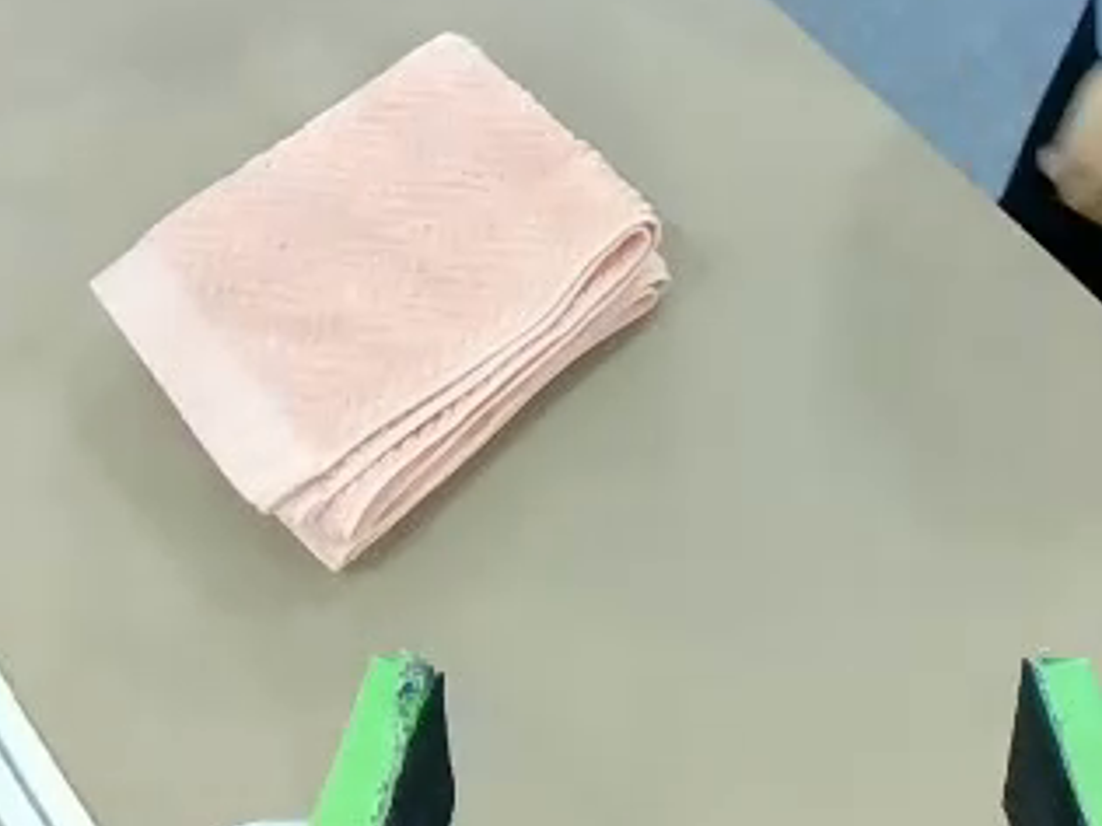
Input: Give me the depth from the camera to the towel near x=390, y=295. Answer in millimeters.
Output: 626
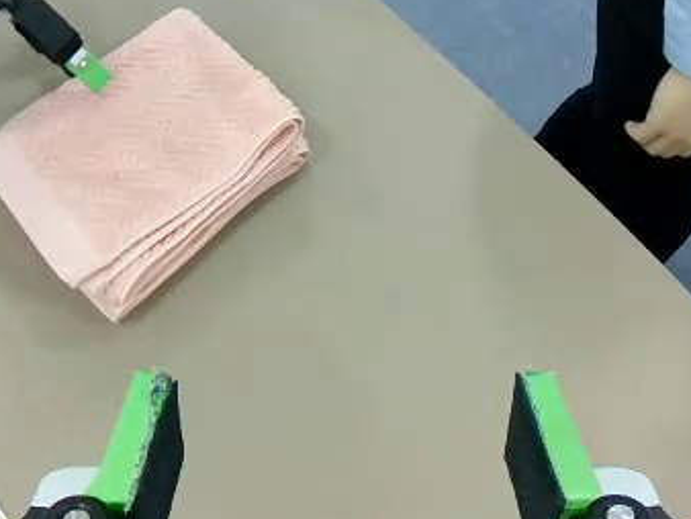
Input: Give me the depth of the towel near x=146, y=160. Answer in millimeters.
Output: 621
